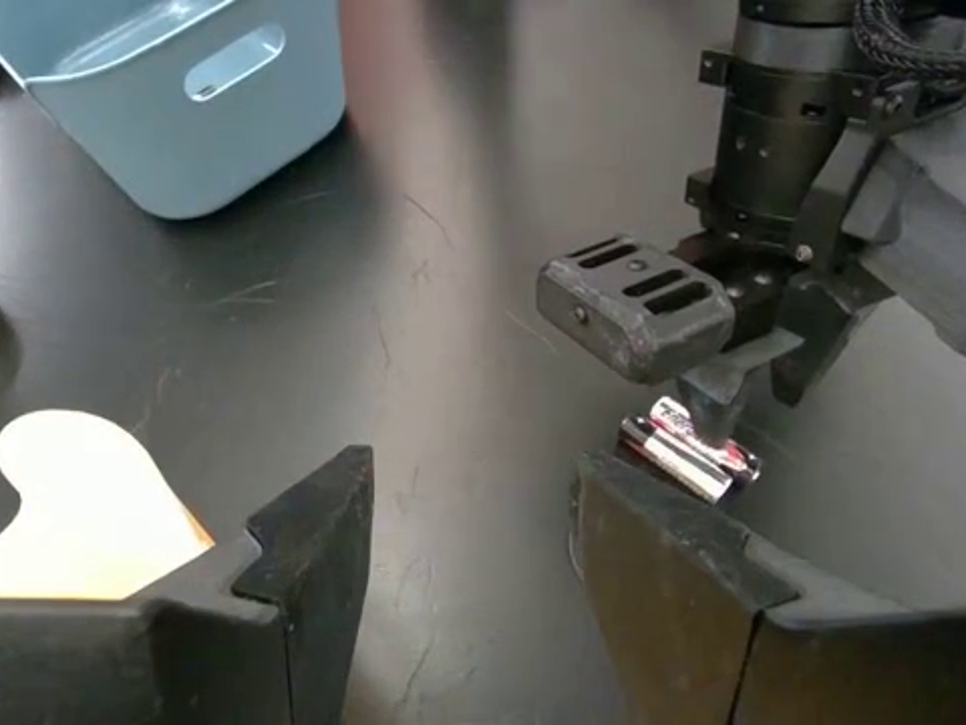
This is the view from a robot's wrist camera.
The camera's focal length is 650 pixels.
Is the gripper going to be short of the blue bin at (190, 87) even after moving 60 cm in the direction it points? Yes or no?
No

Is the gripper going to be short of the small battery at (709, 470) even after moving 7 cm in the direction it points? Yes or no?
Yes

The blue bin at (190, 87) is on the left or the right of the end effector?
left

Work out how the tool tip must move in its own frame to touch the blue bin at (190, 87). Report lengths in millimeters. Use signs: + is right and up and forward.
[-138, 81, 306]

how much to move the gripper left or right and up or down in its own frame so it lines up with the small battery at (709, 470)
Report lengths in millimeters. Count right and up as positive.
[122, -86]

